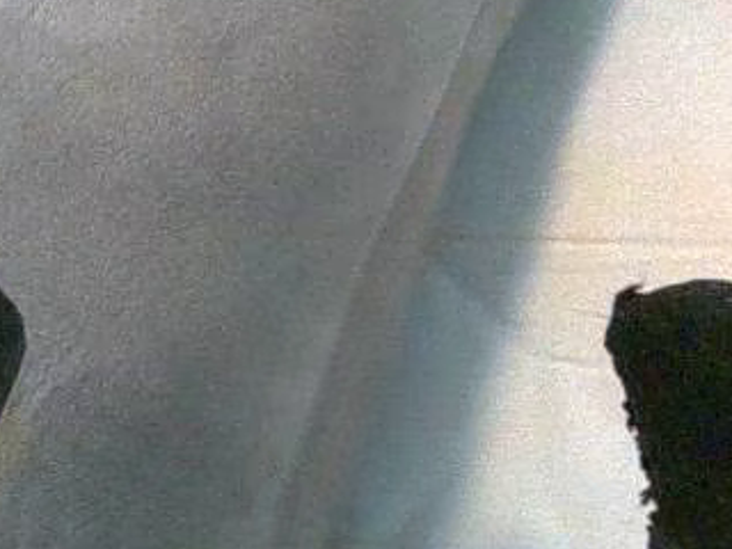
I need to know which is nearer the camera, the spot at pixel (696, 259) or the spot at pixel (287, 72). The spot at pixel (287, 72).
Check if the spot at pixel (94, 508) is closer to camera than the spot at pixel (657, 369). No.
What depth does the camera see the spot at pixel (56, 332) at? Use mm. 144 mm.
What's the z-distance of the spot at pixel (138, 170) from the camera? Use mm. 155 mm.
